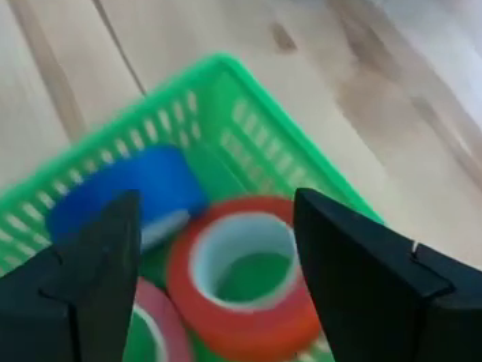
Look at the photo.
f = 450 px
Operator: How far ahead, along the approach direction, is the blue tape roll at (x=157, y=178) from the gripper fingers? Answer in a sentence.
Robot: The blue tape roll at (x=157, y=178) lies ahead of the gripper tips, along the gripper axis, by 4.7 cm.
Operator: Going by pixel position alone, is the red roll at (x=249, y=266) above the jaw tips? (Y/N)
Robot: N.
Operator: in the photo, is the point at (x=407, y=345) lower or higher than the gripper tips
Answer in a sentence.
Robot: In the photo, the point at (x=407, y=345) appears lower than the gripper tips.
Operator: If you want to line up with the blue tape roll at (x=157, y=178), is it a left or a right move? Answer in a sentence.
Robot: From the hand's current position, the blue tape roll at (x=157, y=178) is to the left.
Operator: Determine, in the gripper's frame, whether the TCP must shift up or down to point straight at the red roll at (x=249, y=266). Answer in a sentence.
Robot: For pointing at the red roll at (x=249, y=266), the required vertical shift in gripper coordinates is down.
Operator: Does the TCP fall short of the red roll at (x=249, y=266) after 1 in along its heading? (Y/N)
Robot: Y.
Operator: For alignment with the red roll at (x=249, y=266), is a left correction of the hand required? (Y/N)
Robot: N.
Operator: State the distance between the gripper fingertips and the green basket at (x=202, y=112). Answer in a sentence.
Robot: From the fingertips, the distance to the green basket at (x=202, y=112) comes to 8.9 cm.
